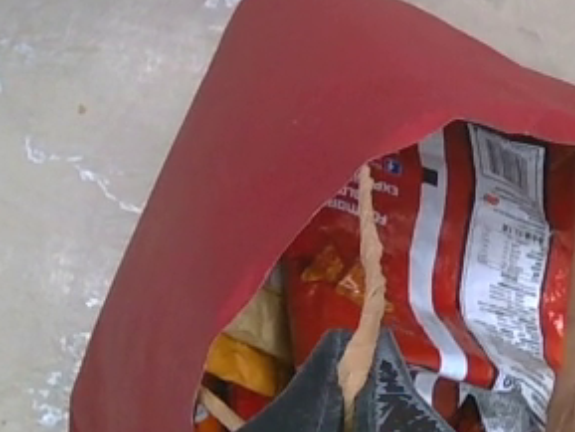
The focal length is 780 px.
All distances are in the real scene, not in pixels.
est. distance point x=299, y=425 to point x=166, y=40 ... 0.444 m.
camera-to-point x=488, y=22 distance ... 0.530 m.
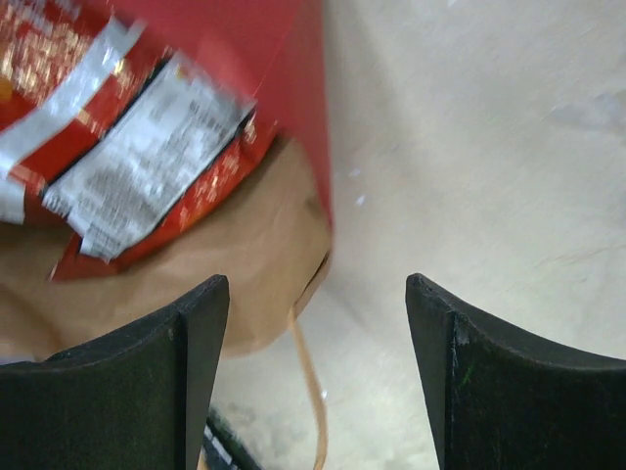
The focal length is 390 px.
est. distance point x=125, y=159 to point x=452, y=434 ... 0.206 m.
camera-to-point x=459, y=402 distance ... 0.094 m.
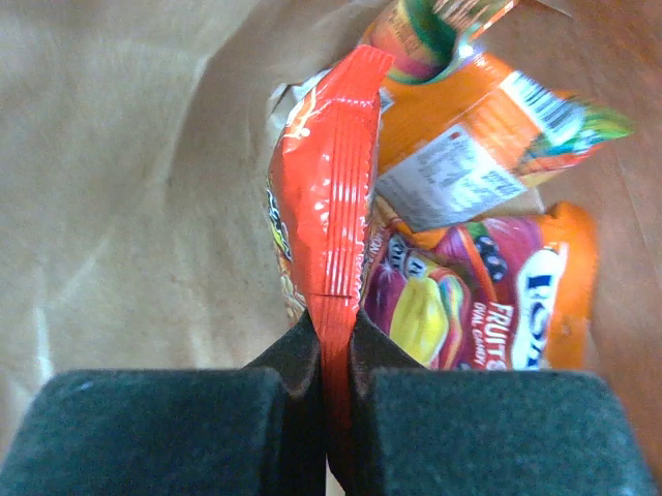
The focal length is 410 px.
est. distance point x=253, y=206 to point x=208, y=461 ... 0.216 m.
camera-to-point x=208, y=461 distance ... 0.030 m.
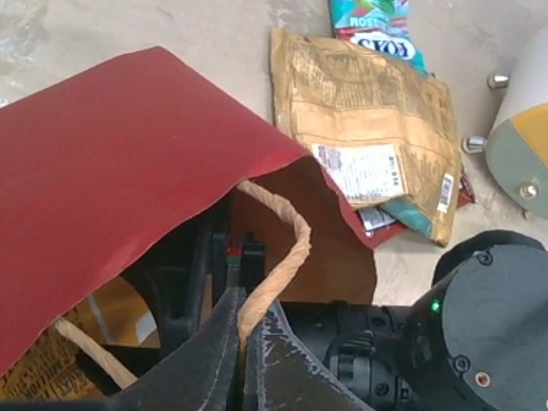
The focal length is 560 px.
est. distance point x=453, y=336 to point x=505, y=143 ... 0.573 m.
camera-to-point x=369, y=97 distance ... 0.599 m.
